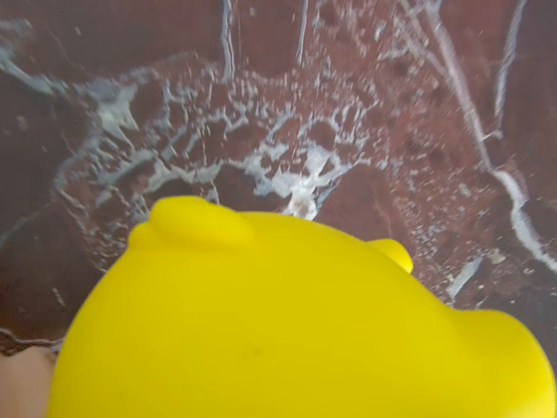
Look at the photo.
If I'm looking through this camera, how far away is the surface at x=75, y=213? 17.3 centimetres
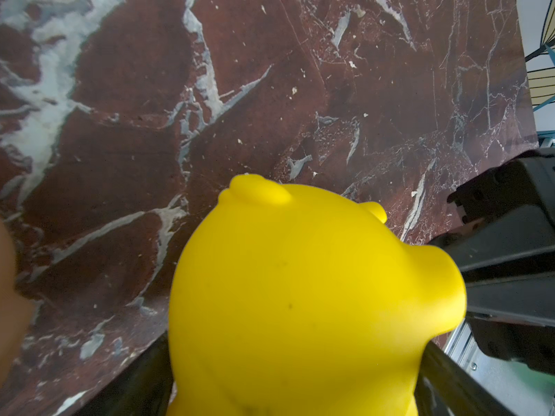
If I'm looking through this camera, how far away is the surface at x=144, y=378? 7.5 centimetres
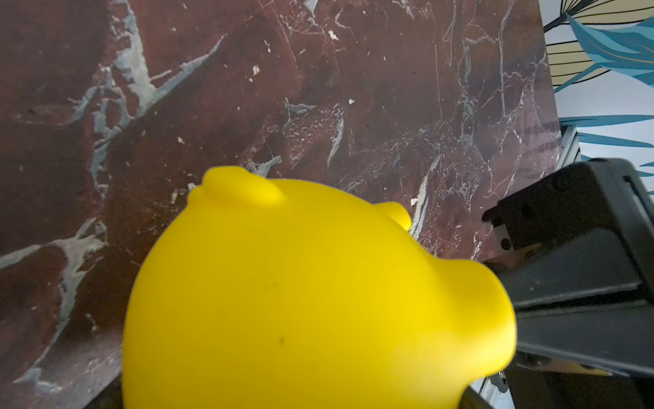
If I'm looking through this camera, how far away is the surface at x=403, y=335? 7.6 centimetres
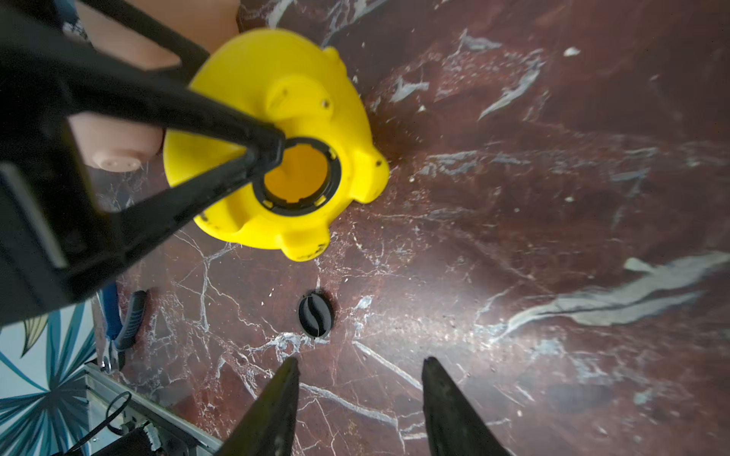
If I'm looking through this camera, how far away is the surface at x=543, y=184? 13.6 centimetres
